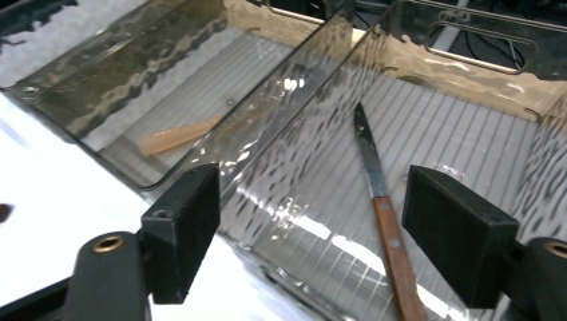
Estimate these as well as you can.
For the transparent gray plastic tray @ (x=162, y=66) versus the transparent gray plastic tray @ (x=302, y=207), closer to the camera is the transparent gray plastic tray @ (x=302, y=207).
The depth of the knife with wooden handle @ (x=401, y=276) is 7.4 inches.
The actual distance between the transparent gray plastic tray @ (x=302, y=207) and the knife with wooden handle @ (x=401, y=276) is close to 3.4 inches.
